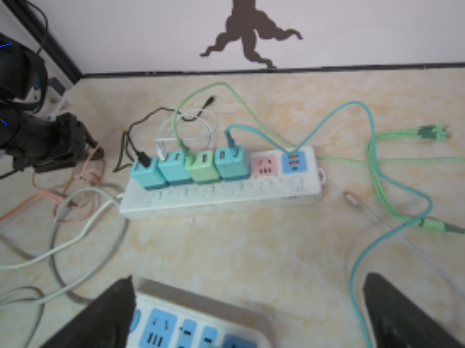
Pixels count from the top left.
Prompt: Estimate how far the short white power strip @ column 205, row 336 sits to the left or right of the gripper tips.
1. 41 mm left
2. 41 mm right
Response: 1

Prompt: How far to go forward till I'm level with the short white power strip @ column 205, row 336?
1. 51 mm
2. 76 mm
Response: 2

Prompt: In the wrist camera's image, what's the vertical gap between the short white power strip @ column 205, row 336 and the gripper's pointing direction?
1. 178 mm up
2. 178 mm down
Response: 2

